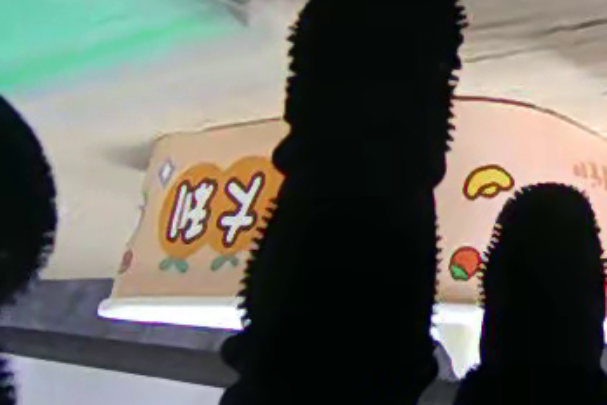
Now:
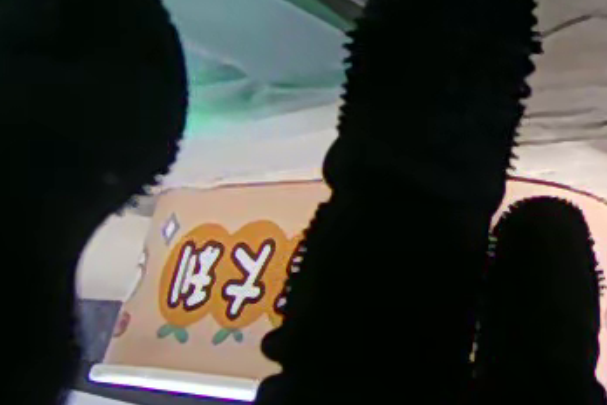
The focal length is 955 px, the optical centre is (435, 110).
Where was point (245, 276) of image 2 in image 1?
[238, 207]
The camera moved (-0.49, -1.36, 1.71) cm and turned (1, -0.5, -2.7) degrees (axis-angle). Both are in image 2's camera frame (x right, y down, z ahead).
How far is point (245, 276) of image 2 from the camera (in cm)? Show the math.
Match in image 1: (238, 207)
Lens distortion: small
With the camera's turn undone = (238, 207) rotated by (-1, 0.5, 2.7) degrees = (242, 214)
Disparity in y = 214 - 276 = -62 px
Pixels from centre = 214 - 110 = 104 px
Depth = (focal length * move down - pixels from centre * move ahead) / disparity = (955 * (-1.36) - 104 * 1.71) / (-62) = (-1298.8 - 177.84) / (-62) = -1476.64 / (-62) = 23.8 cm
